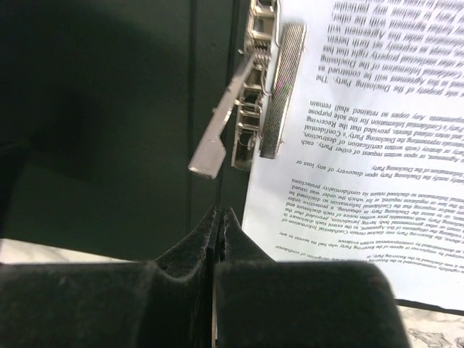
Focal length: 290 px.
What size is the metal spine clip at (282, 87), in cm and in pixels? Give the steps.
Physical size ~ 7.0 cm
Edges: (268, 158), (296, 22)
Apparent size = sqrt((296 - 268)**2 + (158 - 22)**2) = 139 px
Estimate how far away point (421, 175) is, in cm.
16.3
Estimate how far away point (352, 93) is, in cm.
13.7
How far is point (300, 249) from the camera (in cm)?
20.4
